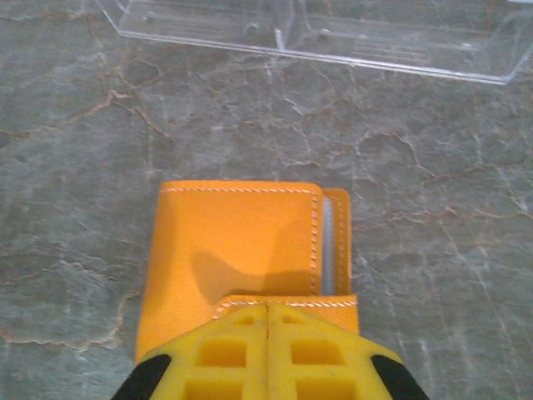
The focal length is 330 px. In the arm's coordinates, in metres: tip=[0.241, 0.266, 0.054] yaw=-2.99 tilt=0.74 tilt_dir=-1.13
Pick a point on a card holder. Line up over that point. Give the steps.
Card holder: pixel (233, 251)
Going straight down, the gripper lands at: (295, 308)
Offset right in the picture ≈ -0.017 m
Offset up in the picture ≈ 0.021 m
Picture right, in the arm's axes = (cos(yaw), sin(yaw)) = (cos(-2.99), sin(-2.99)) = (-0.989, -0.151)
Picture up, in the arm's axes = (-sin(yaw), cos(yaw)) = (0.151, -0.989)
Move = offset right × picture right + offset up × picture up = -0.017 × (-0.989, -0.151) + 0.021 × (0.151, -0.989) = (0.020, -0.018) m
Goal = tip + move = (0.241, 0.266) + (0.020, -0.018) = (0.261, 0.248) m
Distance to move = √(0.020² + (-0.018)²) = 0.027 m
Lined up before the move (within 0.02 m)? 0.027 ≥ 0.02, so no
